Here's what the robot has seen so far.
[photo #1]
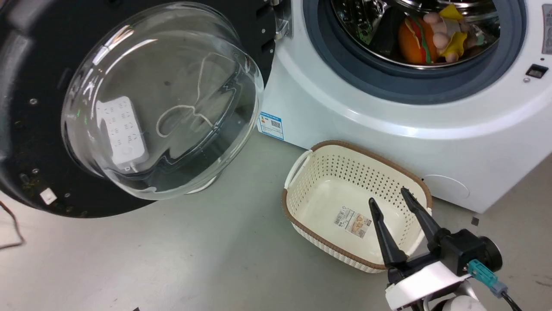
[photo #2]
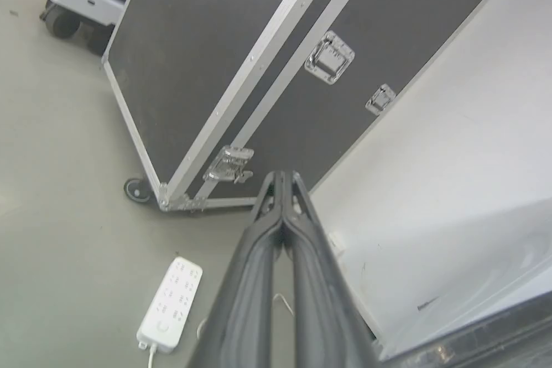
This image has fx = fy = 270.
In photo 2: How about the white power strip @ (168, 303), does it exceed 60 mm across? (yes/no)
yes
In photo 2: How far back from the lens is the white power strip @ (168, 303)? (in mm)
697 mm
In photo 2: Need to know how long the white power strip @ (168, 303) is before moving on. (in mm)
256 mm
